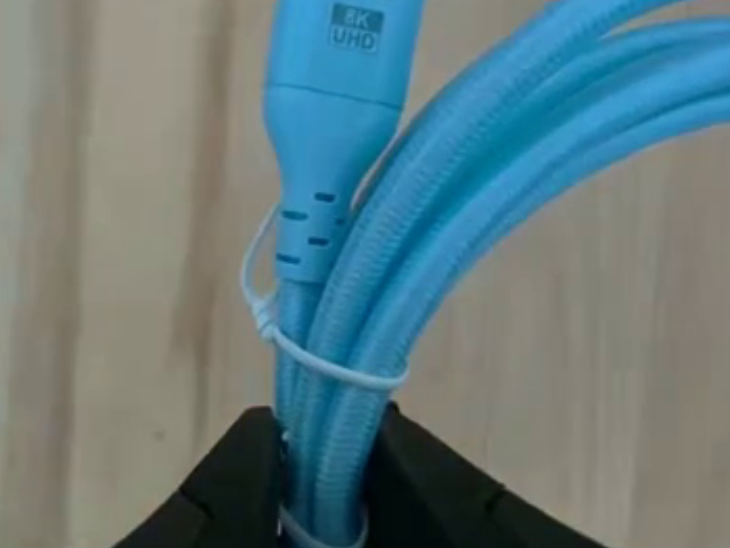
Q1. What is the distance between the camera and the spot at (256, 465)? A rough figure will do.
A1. 0.08 m

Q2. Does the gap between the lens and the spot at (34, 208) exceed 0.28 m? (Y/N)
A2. N

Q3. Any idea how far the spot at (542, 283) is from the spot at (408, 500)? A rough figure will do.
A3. 0.16 m

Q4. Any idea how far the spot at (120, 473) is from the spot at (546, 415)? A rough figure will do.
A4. 0.14 m

